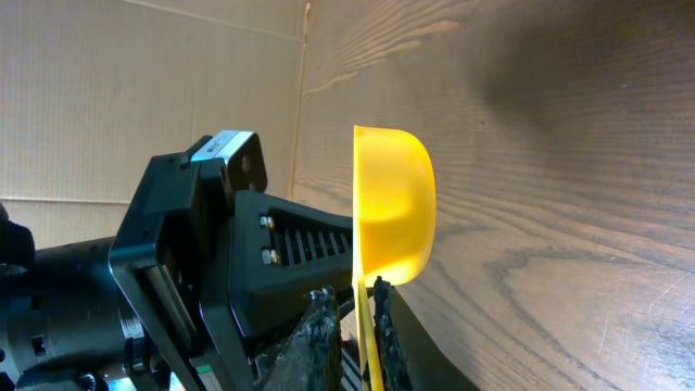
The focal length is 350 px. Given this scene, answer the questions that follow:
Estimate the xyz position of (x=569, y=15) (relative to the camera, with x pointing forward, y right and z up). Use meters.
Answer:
(0.231, 0.150, 0.118)

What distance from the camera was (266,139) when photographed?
782 millimetres

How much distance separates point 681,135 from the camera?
0.175 metres

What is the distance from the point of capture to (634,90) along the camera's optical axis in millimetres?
194

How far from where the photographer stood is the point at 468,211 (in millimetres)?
306

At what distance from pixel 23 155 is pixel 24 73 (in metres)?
0.145

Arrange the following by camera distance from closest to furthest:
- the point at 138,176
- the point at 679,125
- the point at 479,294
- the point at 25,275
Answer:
the point at 25,275
the point at 679,125
the point at 479,294
the point at 138,176

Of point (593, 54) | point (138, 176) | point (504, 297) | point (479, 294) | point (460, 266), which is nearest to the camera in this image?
point (593, 54)

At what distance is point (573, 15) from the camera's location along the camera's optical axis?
228mm

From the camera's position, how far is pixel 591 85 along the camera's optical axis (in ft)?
0.707

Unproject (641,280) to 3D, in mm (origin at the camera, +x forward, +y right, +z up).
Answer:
(186, 158, -46)

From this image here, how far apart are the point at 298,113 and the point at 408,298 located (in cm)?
54.4

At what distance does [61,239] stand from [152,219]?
73.5 centimetres

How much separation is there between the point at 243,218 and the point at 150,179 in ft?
0.121

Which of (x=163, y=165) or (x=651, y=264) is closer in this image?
(x=163, y=165)

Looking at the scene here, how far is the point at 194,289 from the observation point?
121 mm

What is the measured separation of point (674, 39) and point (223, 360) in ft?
0.849

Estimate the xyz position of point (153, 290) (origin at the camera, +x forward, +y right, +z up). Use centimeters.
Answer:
(10.5, -5.7, -2.9)

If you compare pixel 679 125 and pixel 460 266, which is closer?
pixel 679 125

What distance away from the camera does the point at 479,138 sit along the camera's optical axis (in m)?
0.299

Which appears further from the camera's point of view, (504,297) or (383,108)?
(383,108)

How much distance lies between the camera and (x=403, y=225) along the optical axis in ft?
0.396

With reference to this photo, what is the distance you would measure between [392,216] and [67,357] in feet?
0.392
